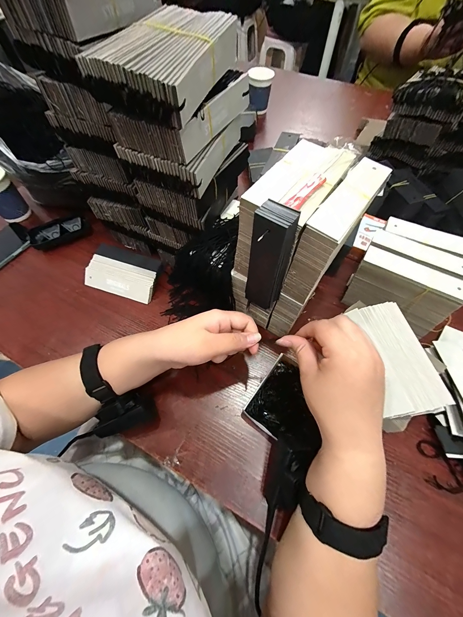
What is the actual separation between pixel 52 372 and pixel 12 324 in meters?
0.198

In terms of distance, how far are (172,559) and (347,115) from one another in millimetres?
1124

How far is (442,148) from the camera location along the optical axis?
0.451 meters

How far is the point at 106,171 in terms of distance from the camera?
34.7cm

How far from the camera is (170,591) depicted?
0.175 metres

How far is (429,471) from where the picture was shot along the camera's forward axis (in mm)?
298

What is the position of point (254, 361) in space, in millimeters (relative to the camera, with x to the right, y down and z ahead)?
(35, 81, 371)

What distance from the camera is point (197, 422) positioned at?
329mm

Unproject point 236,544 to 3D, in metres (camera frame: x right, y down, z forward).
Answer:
(0.008, 0.356, 0.364)

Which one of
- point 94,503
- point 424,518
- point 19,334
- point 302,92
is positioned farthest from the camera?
point 302,92

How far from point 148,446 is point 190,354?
15.2 cm

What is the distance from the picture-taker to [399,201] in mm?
453

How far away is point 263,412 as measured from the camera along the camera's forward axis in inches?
12.43

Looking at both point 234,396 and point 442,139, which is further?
point 442,139

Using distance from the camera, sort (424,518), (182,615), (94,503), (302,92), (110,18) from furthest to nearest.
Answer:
1. (302,92)
2. (424,518)
3. (110,18)
4. (94,503)
5. (182,615)

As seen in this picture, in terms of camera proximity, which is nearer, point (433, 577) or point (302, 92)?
point (433, 577)

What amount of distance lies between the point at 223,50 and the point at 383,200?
385 mm

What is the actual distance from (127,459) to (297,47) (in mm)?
2976

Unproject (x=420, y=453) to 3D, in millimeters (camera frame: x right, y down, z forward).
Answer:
(243, 186, 310)

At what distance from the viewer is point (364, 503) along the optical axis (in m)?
0.195

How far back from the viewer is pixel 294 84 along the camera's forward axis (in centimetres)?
90.3

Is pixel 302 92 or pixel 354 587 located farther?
pixel 302 92

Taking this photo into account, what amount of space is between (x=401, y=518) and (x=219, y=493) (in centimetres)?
21.3
